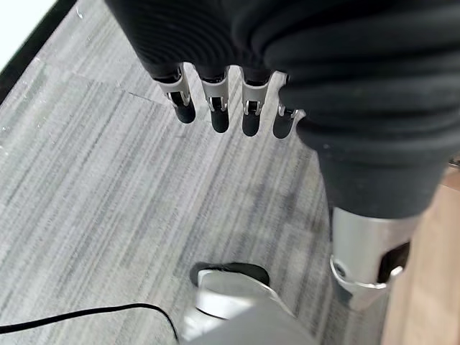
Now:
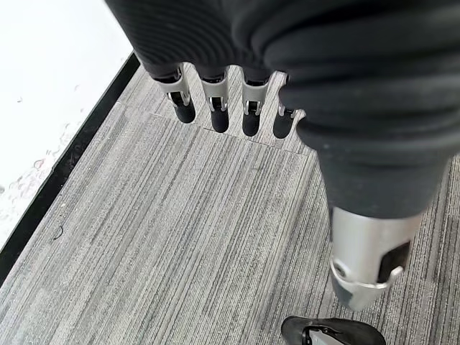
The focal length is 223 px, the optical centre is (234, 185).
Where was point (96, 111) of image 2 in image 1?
[10, 66]
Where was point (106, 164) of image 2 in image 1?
[22, 125]
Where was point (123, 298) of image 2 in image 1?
[41, 255]
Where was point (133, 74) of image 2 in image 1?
[55, 28]
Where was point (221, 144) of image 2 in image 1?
[146, 111]
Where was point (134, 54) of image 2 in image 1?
[55, 6]
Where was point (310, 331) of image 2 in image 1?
[210, 272]
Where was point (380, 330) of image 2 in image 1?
[267, 270]
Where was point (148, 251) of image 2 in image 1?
[67, 212]
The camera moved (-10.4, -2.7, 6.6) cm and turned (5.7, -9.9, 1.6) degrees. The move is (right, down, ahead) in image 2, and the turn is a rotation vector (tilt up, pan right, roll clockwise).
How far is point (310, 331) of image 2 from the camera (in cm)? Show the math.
Same point in image 1: (210, 272)
Lens distortion: small
Corrected for the turn = (210, 272) rotated by (-5.7, 9.9, -1.6) degrees = (251, 299)
Shift in x = 251 - 310 = -59 px
Pixels from centre = 251 - 234 = 17 px
Depth = (focal length × move right - pixels from centre × move ahead) / shift = (223 × (-10.4) - 17 × 6.6) / (-59) = (-2319.2 - 112.2) / (-59) = -2431.4 / (-59) = 41.2 cm
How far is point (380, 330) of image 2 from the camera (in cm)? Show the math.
Same point in image 1: (267, 270)
Lens distortion: small
Corrected for the turn = (267, 270) rotated by (-5.7, 9.9, -1.6) degrees = (313, 299)
Shift in x = 313 - 380 = -67 px
Pixels from centre = 313 - 234 = 79 px
Depth = (focal length × move right - pixels from centre × move ahead) / shift = (223 × (-10.4) - 79 × 6.6) / (-67) = (-2319.2 - 521.4) / (-67) = -2840.6 / (-67) = 42.4 cm
